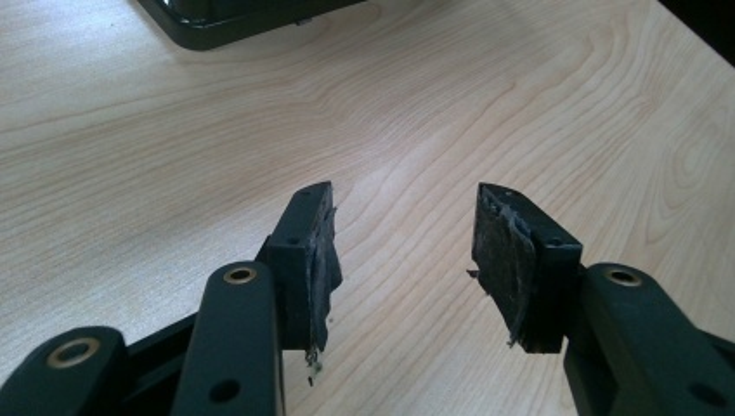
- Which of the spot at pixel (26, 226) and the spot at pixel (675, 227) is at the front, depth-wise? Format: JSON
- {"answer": "spot at pixel (26, 226)"}
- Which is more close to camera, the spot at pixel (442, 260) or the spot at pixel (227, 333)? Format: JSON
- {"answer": "spot at pixel (227, 333)"}
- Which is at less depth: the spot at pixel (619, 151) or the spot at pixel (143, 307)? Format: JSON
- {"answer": "spot at pixel (143, 307)"}
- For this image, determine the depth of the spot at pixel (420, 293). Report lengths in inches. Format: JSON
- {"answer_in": 6.3}
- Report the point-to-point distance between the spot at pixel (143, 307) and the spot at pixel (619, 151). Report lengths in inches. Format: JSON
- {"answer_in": 11.6}
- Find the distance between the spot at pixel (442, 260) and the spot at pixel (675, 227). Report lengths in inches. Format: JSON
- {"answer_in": 7.2}
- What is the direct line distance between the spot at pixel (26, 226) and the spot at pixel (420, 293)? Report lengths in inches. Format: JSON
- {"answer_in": 5.6}
